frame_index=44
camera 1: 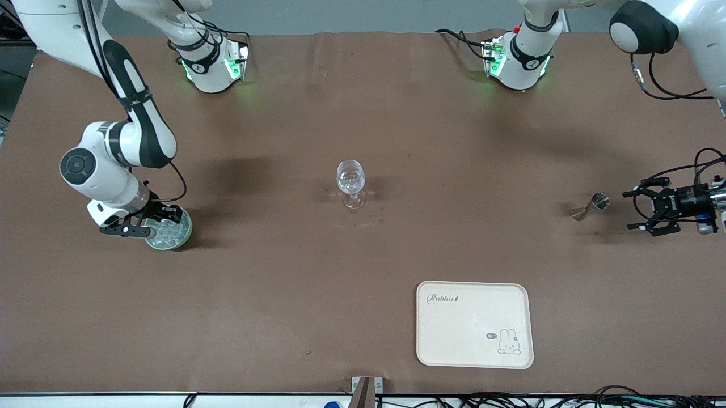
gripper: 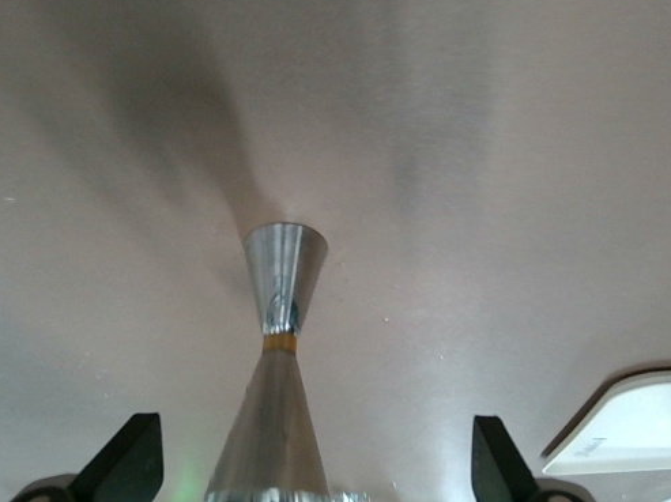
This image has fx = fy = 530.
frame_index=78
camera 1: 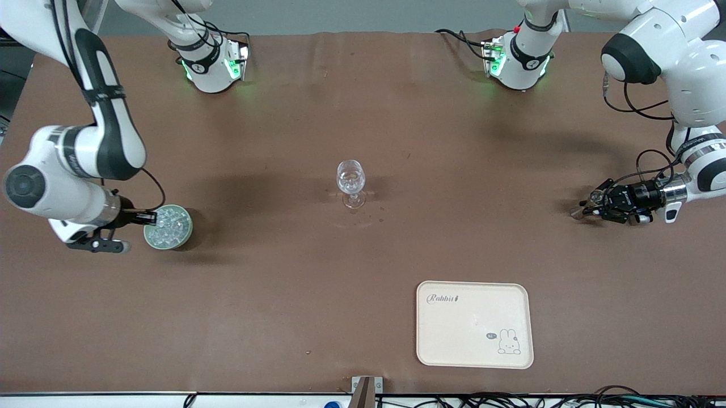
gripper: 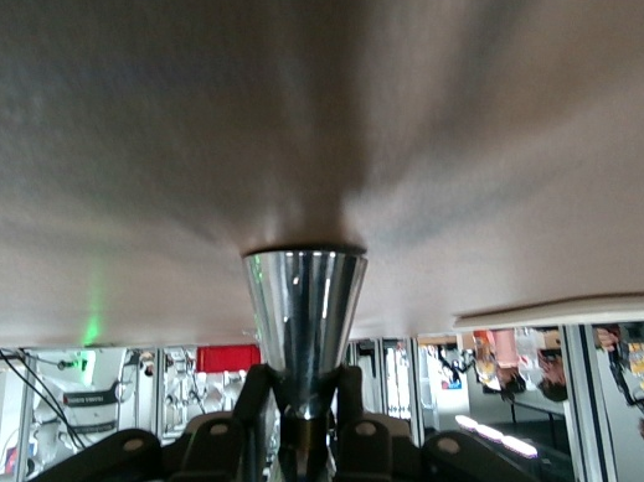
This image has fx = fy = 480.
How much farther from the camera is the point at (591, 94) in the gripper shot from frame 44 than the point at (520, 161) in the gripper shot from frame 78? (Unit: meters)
0.098 m
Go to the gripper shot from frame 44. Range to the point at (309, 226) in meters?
0.242 m
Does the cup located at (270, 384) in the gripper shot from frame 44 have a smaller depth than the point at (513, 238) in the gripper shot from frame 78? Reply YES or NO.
NO
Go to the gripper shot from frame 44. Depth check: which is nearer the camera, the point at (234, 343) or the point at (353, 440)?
the point at (234, 343)
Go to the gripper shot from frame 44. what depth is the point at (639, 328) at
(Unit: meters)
0.332 m
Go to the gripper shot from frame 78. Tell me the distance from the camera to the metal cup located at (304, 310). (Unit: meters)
0.139 m
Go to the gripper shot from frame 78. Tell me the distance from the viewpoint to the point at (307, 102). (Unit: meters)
0.061 m
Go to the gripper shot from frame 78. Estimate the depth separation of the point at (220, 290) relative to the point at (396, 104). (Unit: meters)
0.169 m
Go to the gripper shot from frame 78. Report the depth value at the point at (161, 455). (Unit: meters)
0.115 m
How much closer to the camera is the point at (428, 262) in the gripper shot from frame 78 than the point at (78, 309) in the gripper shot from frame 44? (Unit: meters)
0.127 m
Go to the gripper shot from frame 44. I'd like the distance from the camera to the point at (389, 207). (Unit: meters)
0.230 m
